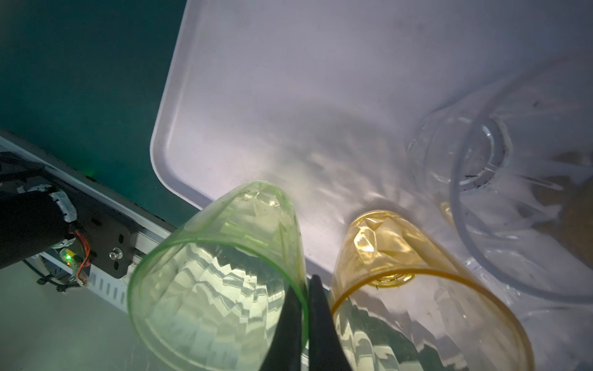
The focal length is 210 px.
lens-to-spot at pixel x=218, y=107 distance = 185 millimeters
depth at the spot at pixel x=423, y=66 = 149 millimeters
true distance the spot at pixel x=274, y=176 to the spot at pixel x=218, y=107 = 76 millimeters
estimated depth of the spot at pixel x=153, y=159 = 199 millimeters
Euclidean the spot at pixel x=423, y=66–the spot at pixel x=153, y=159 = 242 millimeters
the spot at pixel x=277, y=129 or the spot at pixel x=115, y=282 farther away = The spot at pixel x=115, y=282
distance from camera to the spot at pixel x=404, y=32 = 147 millimeters
